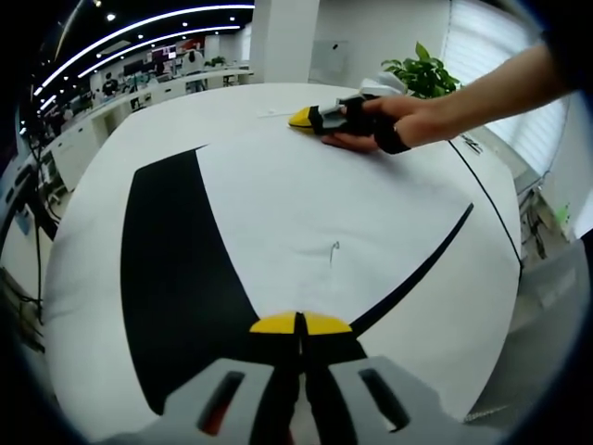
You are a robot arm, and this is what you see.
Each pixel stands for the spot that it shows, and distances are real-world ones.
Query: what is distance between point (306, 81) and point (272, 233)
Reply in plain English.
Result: They're about 3.210 metres apart.
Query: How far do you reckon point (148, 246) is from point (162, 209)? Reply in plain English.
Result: Around 0.048 metres.
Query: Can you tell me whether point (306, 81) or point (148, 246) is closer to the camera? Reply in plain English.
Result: Point (148, 246), by the look of it.
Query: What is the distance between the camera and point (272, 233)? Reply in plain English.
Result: Estimated at 0.167 metres.
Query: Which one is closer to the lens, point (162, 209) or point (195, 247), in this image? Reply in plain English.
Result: Point (195, 247) is nearer.
